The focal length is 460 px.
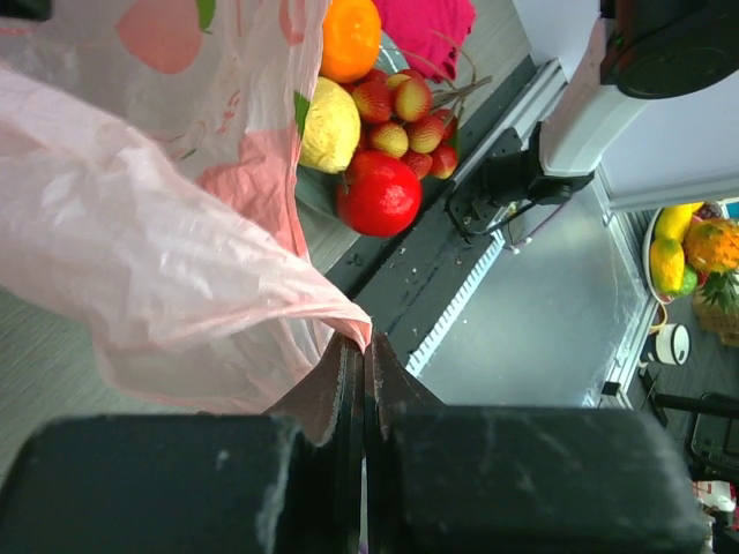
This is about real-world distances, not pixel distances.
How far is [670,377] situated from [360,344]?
3811 millimetres

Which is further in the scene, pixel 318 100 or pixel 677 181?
pixel 677 181

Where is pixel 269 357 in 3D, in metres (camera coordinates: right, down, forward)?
(-0.034, 0.026, 0.153)

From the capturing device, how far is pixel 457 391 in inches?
22.64

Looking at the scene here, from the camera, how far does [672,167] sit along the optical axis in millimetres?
770

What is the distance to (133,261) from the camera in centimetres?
13.9

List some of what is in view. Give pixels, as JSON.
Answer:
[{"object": "film", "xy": [150, 231]}]

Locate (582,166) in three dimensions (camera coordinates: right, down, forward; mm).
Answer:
(219, -117, 465)

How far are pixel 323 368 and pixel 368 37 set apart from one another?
39.0 centimetres

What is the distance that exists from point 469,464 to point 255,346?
13.0 centimetres

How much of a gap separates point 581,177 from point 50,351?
1.673 ft

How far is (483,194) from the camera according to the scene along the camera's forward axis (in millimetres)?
600

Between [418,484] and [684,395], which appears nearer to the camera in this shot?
[418,484]

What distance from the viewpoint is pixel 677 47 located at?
0.821ft

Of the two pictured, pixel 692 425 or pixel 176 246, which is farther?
pixel 692 425

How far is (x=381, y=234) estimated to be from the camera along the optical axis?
419 mm

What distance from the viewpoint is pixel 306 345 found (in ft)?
0.488

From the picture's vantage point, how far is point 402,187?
0.398 metres
